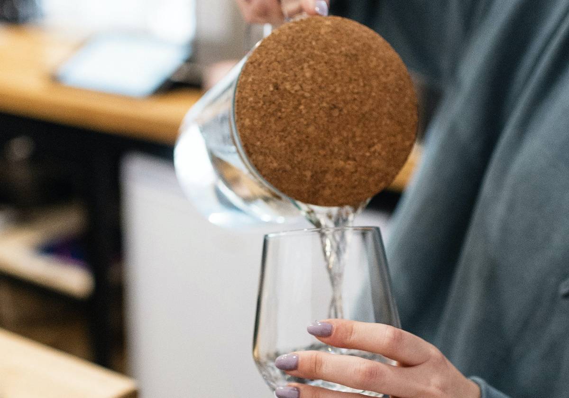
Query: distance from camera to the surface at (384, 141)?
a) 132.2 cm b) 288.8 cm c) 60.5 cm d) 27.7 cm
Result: c
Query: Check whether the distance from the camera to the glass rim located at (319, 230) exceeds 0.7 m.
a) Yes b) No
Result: b
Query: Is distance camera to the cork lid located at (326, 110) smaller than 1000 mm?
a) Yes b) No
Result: a
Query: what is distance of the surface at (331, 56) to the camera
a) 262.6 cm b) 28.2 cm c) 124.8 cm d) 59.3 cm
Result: d
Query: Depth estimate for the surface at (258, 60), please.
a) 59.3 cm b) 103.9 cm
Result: a
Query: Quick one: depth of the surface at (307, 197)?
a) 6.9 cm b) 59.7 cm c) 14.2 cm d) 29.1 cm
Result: b
